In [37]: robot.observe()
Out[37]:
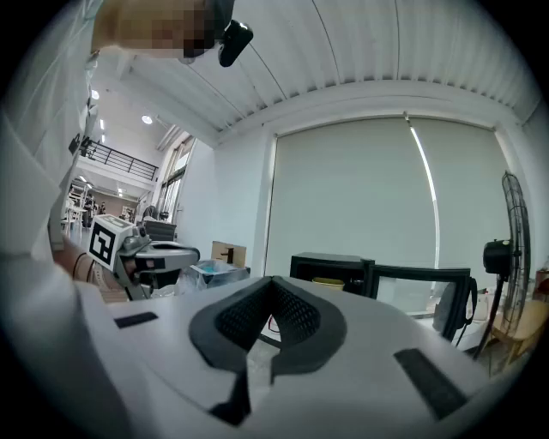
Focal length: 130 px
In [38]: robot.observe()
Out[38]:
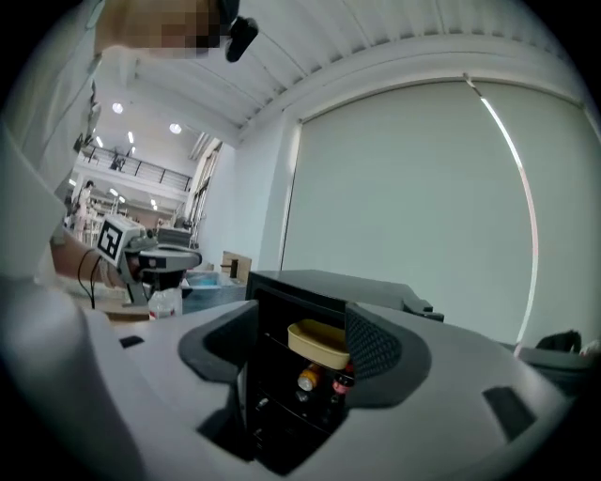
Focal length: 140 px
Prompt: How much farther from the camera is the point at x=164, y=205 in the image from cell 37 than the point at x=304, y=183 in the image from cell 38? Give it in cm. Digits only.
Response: 272

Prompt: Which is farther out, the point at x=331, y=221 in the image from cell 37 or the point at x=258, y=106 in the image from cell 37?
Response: point at x=258, y=106 in the image from cell 37

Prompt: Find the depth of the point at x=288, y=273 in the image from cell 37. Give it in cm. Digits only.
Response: 133

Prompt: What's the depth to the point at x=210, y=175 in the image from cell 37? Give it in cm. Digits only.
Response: 205

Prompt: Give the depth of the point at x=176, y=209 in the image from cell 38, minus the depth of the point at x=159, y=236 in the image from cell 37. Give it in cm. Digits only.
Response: 387

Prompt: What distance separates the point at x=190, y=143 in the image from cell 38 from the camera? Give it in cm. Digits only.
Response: 474

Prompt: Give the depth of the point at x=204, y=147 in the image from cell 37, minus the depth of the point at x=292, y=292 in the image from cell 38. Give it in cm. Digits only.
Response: 224

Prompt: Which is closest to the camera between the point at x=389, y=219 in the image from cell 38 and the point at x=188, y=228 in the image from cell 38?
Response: point at x=389, y=219 in the image from cell 38

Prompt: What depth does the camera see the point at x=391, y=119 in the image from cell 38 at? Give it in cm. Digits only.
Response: 79

